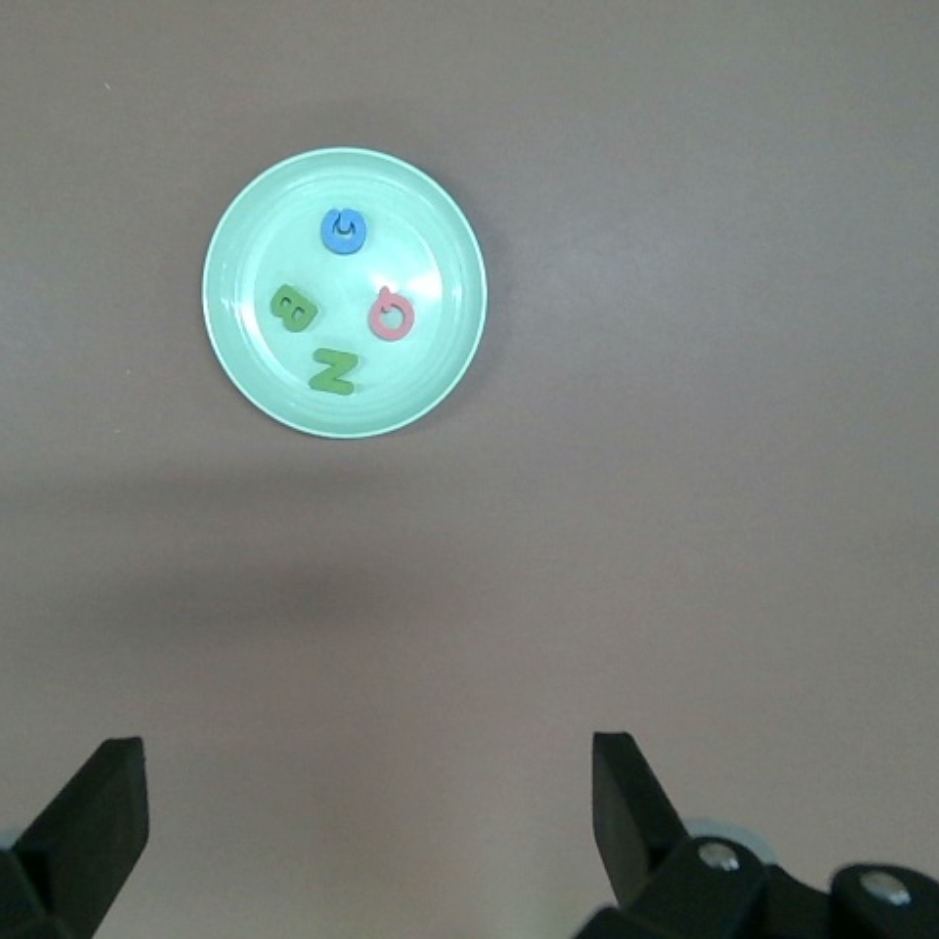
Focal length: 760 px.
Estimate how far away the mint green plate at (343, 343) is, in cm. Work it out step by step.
Actual span ≈ 19.8 cm
Edge pixels: (345, 149), (345, 437)
Span in the image = 437 - 149 = 288 px
Depth = focal length * actual span / span in the image = 760 * 19.8 / 288 = 52.2 cm
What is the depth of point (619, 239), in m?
0.539
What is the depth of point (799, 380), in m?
0.551
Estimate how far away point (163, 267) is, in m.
0.549
